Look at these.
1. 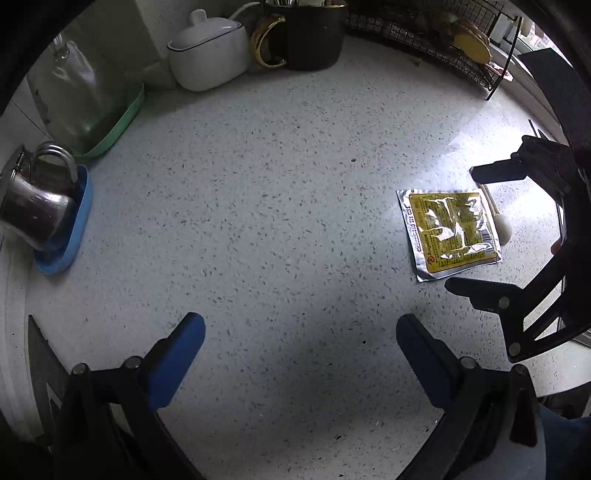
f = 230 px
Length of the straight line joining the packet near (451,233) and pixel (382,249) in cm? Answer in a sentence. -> The distance is about 6.5 cm.
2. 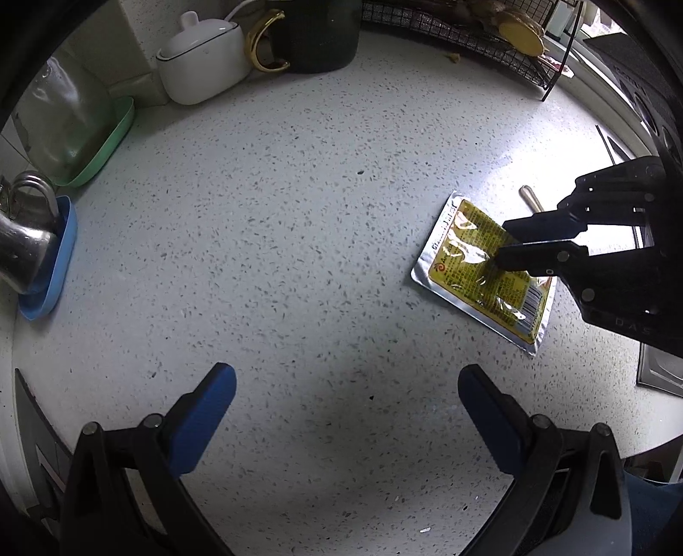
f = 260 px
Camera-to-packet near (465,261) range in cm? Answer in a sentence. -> It's about 14.1 cm away.
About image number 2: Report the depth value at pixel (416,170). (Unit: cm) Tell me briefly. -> Approximately 15.9 cm.
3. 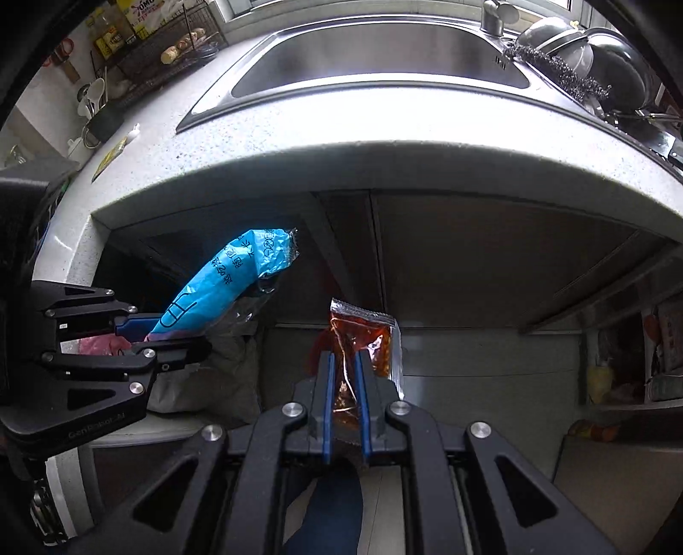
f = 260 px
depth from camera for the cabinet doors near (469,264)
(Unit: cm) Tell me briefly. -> 36.2 cm or so.
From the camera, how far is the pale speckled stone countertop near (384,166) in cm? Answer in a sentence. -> That's 16.5 cm.
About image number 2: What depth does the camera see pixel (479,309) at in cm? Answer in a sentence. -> It's roughly 13.4 cm from the lens.
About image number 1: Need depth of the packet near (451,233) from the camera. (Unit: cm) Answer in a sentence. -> It's 14.7 cm away.
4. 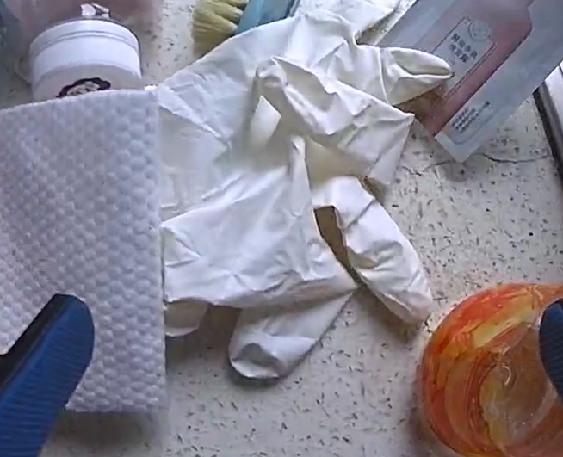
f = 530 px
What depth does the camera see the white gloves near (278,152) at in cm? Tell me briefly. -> 17.0 cm.
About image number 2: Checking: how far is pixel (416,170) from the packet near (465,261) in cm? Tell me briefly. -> Looks like 6.9 cm.
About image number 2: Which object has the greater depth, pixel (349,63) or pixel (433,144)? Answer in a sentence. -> Pixel (349,63) is more distant.
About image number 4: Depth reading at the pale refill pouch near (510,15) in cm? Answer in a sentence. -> Its depth is about 17.6 cm.
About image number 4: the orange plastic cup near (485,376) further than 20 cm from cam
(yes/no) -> No.
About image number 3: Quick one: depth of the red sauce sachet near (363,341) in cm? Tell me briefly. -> Close to 12.9 cm.
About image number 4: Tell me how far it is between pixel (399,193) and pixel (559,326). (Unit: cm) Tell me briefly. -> 10.4 cm or so.
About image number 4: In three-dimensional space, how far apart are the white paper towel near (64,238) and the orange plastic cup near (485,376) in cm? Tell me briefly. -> Close to 12.7 cm.
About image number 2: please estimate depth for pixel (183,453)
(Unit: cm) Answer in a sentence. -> The depth is 5.6 cm.
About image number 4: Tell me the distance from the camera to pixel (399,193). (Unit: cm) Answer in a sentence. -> It's about 19.8 cm away.
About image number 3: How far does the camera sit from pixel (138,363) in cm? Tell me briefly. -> Close to 9.8 cm.
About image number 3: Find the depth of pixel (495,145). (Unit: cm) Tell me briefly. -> Looks like 13.3 cm.
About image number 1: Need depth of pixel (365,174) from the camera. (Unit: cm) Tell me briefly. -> Somewhere near 16.0 cm.
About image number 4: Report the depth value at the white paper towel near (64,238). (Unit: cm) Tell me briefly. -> 14.7 cm, roughly.
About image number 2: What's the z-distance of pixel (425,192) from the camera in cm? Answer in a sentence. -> It's roughly 15.4 cm from the lens.
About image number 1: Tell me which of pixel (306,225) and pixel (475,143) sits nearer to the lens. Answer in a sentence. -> That would be pixel (306,225).
